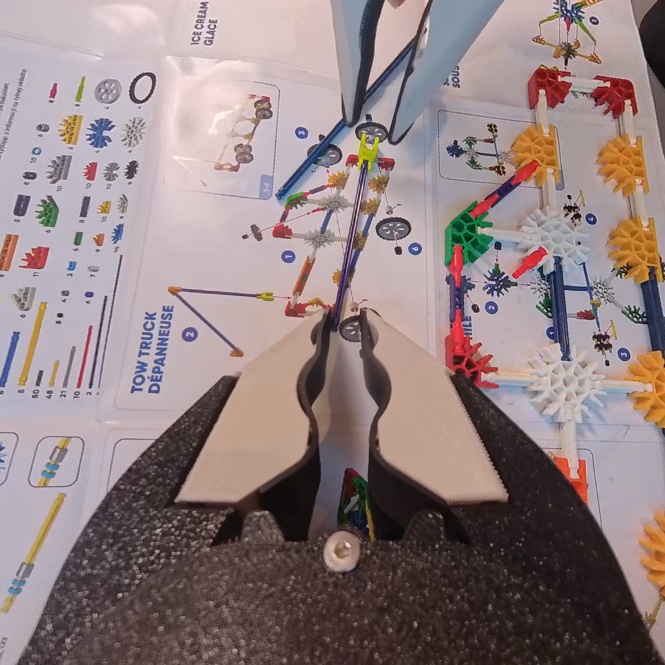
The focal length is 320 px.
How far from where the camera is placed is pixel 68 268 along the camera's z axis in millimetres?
157

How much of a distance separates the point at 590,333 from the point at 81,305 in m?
0.25

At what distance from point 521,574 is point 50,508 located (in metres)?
0.17

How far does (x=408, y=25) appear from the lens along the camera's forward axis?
0.20 meters

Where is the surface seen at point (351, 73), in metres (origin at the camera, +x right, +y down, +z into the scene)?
(0.009, -0.113, 0.147)

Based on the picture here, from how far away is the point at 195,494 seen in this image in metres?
0.07

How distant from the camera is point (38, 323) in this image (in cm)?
14.9

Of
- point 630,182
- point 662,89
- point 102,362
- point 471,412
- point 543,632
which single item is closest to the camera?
point 543,632

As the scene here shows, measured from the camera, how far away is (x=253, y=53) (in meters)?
0.19

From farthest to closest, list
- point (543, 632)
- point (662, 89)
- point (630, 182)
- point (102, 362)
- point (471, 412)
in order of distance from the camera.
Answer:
point (662, 89) → point (630, 182) → point (102, 362) → point (471, 412) → point (543, 632)

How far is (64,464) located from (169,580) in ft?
0.39

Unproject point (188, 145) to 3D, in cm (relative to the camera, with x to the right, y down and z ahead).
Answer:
(-7.2, -9.4, 17.5)

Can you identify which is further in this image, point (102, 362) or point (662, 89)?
point (662, 89)

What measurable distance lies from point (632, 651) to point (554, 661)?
1.4 cm

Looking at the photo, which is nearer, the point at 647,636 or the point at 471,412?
the point at 647,636

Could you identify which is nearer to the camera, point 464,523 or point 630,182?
point 464,523

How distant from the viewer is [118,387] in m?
0.14

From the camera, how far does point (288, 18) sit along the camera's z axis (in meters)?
0.20

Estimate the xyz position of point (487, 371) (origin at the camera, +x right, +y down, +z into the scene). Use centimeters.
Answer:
(7.4, 1.9, 14.6)

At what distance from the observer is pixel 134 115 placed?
0.18 meters

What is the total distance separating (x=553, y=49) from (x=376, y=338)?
0.778 feet

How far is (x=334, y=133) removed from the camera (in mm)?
179

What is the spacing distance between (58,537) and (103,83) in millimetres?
215
